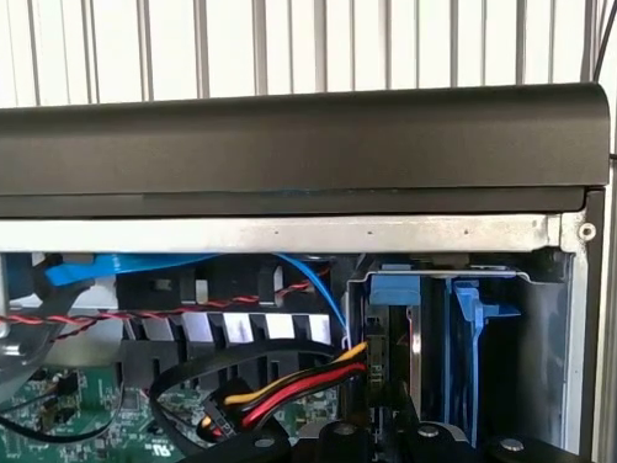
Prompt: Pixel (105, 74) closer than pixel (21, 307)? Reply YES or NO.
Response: NO.

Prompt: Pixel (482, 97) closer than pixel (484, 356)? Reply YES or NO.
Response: YES.

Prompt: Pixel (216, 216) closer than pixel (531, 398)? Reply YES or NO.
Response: YES.

